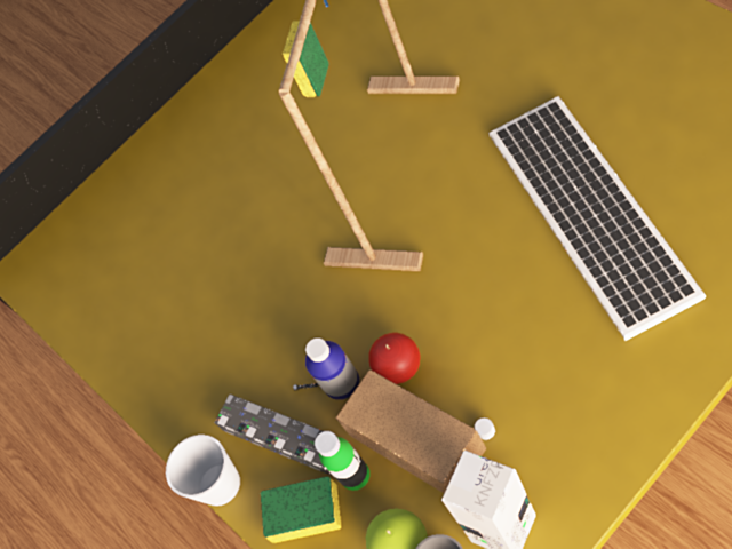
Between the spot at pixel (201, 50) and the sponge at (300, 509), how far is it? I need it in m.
Roughly 0.92 m.
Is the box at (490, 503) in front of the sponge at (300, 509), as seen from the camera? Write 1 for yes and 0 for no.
1
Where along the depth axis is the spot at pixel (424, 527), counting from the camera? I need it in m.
Roughly 1.39 m.
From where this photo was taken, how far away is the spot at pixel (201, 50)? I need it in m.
Roughly 1.95 m.
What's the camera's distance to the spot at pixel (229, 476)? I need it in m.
Roughly 1.49 m.
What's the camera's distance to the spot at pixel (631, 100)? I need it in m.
Roughly 1.68 m.
